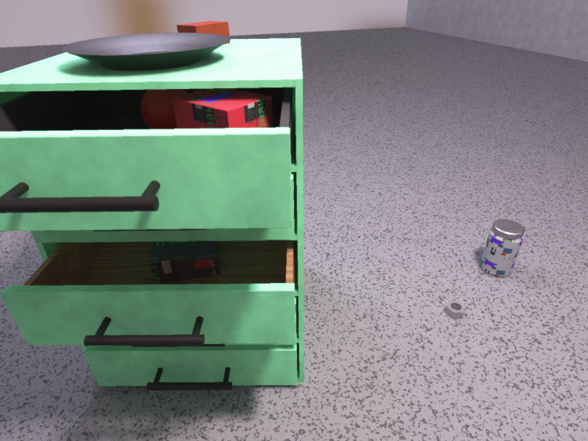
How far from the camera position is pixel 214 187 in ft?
1.006

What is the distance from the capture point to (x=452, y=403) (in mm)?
600

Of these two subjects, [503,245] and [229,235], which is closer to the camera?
[229,235]

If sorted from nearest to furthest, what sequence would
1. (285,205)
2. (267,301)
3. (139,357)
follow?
1. (285,205)
2. (267,301)
3. (139,357)

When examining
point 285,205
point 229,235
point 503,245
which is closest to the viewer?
point 285,205

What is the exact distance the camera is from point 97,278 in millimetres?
562

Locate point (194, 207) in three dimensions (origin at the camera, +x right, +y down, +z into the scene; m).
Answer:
(-0.080, -0.010, 0.316)

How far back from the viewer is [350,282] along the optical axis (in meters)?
0.842

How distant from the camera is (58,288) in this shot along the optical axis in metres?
0.423

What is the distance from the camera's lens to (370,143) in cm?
154.3

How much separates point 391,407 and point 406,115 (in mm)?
1520

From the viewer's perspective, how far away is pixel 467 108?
1931 millimetres

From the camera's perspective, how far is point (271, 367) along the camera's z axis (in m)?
0.598

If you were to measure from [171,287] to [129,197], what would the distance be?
0.555 ft

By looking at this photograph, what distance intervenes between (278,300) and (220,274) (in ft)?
0.549

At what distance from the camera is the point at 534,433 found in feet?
1.833

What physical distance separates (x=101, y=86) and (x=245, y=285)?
0.249 meters

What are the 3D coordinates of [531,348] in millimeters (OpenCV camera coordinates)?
(413, 223, 685)

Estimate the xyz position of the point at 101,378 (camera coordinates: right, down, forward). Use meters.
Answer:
(-0.302, 0.247, 0.615)

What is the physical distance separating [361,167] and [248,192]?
1.090 m

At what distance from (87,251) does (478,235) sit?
867mm

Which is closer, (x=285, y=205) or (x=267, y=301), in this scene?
(x=285, y=205)

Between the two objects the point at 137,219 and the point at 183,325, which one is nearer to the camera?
the point at 137,219
